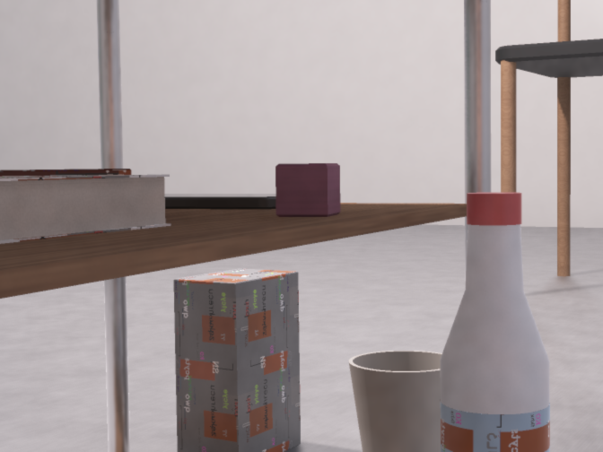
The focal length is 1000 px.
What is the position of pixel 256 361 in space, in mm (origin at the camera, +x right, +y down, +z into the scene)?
(-37, 112, 829)

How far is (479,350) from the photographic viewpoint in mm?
531

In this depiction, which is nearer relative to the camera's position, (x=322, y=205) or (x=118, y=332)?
(x=322, y=205)

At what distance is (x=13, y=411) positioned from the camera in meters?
1.032

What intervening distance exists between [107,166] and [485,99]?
31.9 centimetres

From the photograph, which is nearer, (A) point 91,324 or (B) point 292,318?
(B) point 292,318

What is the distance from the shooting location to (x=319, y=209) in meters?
0.538

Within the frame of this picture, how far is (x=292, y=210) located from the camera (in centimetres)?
54.2

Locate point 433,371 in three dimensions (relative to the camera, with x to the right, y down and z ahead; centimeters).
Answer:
(9.9, 10.9, 74.5)

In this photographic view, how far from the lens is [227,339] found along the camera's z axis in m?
0.810

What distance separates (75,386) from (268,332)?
1.282 ft

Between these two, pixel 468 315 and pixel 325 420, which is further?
pixel 325 420

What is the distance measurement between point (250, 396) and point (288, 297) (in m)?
0.095

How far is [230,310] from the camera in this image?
0.807 metres

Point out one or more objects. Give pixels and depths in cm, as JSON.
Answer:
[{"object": "bottle", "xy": [494, 343], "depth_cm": 53.0}, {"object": "box", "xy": [237, 361], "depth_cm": 80.7}, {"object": "cube", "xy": [308, 189], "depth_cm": 53.9}]

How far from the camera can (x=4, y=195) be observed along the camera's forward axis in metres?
0.384

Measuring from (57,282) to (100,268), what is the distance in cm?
2.1

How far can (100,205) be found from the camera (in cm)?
43.5
